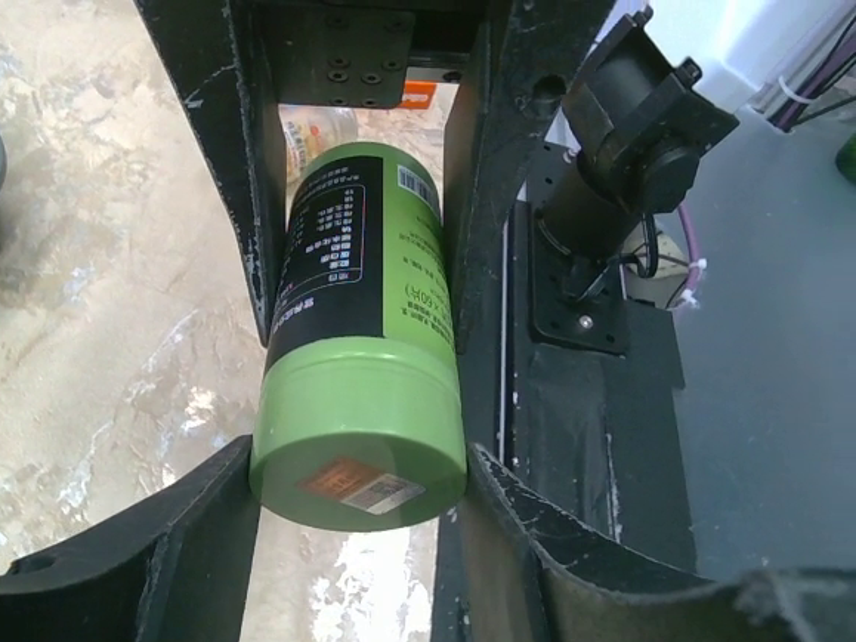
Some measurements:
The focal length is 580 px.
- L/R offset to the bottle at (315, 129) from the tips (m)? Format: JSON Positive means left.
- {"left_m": 0.040}
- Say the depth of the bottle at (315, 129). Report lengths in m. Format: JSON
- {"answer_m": 0.373}
